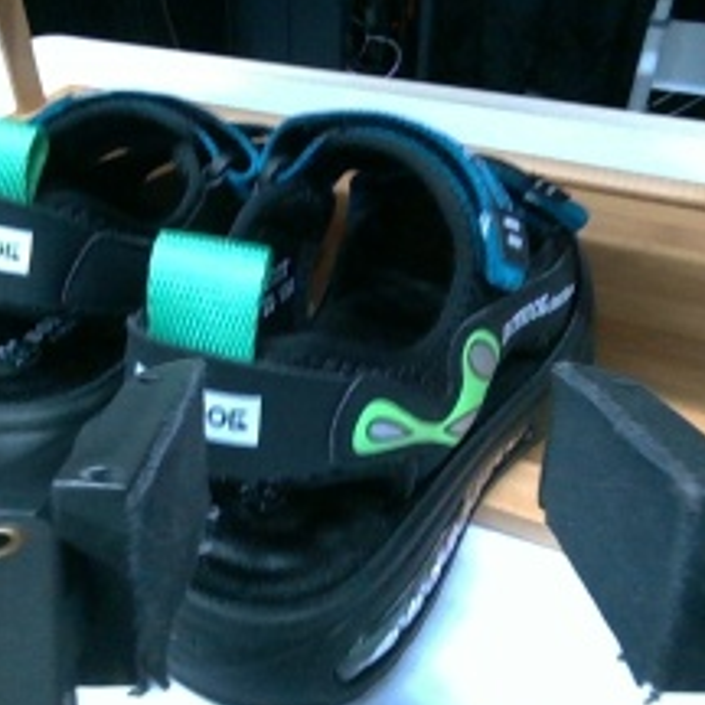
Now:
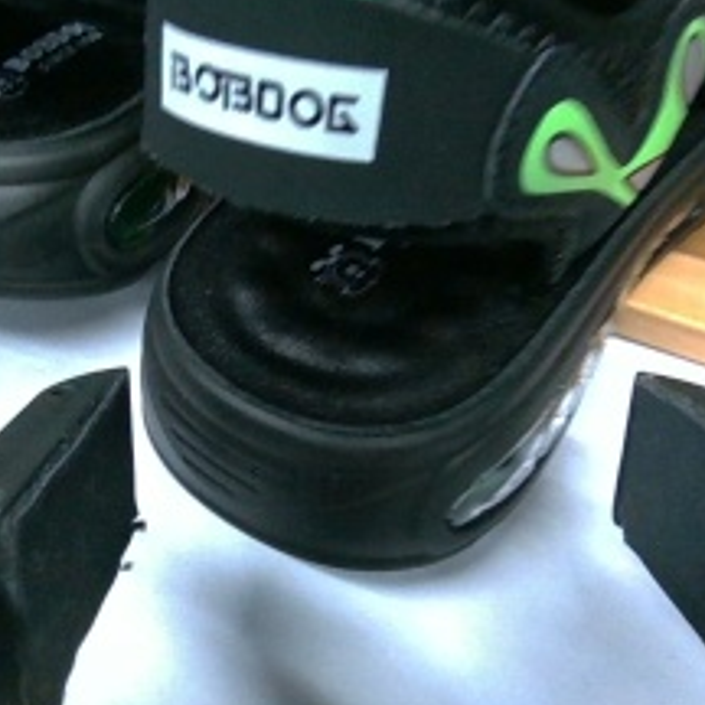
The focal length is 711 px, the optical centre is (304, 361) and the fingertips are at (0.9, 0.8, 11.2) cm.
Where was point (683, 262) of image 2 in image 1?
[526, 469]
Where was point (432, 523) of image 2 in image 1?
[325, 678]
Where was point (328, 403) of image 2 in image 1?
[245, 590]
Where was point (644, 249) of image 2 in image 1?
[484, 466]
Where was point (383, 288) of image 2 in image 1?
[289, 505]
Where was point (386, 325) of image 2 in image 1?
[290, 532]
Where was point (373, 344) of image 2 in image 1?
[278, 546]
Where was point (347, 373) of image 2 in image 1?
[260, 568]
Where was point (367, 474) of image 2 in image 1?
[273, 641]
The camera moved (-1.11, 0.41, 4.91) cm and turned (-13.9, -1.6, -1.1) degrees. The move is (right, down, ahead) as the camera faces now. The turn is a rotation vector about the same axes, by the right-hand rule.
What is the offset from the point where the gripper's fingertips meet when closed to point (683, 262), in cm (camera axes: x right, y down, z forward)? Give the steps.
In image 1: (526, 469)
Lens distortion: small
Without the rotation = (526, 469) rotated by (13.9, 1.6, 1.1) degrees = (546, 300)
Shift in x = 546 - 683 = -137 px
Pixels from centre = 546 - 304 = 242 px
Depth = (focal length * move right - pixels from centre * move ahead) / shift = (711 * (-1.11) - 242 * 4.91) / (-137) = (-789.21 - 1188.22) / (-137) = -1977.43 / (-137) = 14.4 cm
Right of the camera = (x - centre x) * depth / focal length = (683 - 304) * 14.4 / 711 = 7.7 cm
Down from the camera = (y - centre y) * depth / focal length = (262 - 361) * 14.4 / 711 = -2.0 cm
From the fingertips = (right, down, depth) - fingertips = (7.7, -2.0, 14.4) - (0.9, 0.8, 11.2) = (6.8, -2.8, 3.2) cm
Between the fingers? no
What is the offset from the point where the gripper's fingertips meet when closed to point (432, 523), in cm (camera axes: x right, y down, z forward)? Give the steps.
In image 1: (325, 678)
Lens distortion: small
Without the rotation = (325, 678) rotated by (13.9, 1.6, 1.1) degrees = (339, 489)
Shift in x = 339 - 432 = -93 px
Pixels from centre = 339 - 304 = 35 px
Depth = (focal length * move right - pixels from centre * move ahead) / shift = (711 * (-1.11) - 35 * 4.91) / (-93) = (-789.21 - 171.85) / (-93) = -961.06 / (-93) = 10.3 cm
Right of the camera = (x - centre x) * depth / focal length = (432 - 304) * 10.3 / 711 = 1.9 cm
Down from the camera = (y - centre y) * depth / focal length = (523 - 361) * 10.3 / 711 = 2.3 cm
From the fingertips = (right, down, depth) - fingertips = (1.9, 2.3, 10.3) - (0.9, 0.8, 11.2) = (1.0, 1.5, -0.9) cm
Between the fingers? maybe
